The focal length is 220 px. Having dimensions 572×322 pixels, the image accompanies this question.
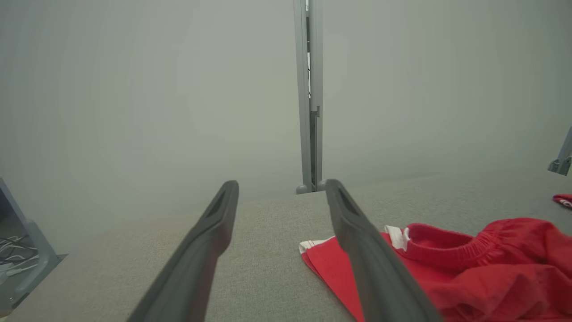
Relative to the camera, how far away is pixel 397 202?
0.408 m

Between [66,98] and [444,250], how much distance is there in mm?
892

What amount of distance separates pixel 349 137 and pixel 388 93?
7.06 inches

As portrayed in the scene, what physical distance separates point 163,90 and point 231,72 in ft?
0.645

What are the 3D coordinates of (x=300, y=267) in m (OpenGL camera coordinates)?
(0.019, -0.125, -0.284)

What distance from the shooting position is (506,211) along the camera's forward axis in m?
0.349

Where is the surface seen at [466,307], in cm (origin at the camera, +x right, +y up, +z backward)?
(16.6, -12.6, -19.4)

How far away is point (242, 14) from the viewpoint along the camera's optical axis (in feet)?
1.819

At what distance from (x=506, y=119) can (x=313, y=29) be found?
752 mm

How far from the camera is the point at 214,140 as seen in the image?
678 millimetres

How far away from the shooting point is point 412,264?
24.6 centimetres

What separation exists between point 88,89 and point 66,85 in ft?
0.183

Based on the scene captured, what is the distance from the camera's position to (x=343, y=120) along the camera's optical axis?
0.707 metres

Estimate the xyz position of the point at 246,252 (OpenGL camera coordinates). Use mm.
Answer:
(-59, -118, -320)

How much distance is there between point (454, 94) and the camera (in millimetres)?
698

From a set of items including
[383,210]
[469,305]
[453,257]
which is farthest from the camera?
[383,210]

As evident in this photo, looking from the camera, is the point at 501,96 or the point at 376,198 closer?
the point at 376,198

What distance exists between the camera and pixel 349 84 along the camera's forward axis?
66.3cm

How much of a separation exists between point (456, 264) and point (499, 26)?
0.820 meters

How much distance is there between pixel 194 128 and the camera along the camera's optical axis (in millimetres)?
655

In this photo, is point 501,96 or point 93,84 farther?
point 501,96

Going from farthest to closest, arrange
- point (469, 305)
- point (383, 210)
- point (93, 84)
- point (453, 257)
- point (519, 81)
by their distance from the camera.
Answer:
point (519, 81) → point (93, 84) → point (383, 210) → point (453, 257) → point (469, 305)
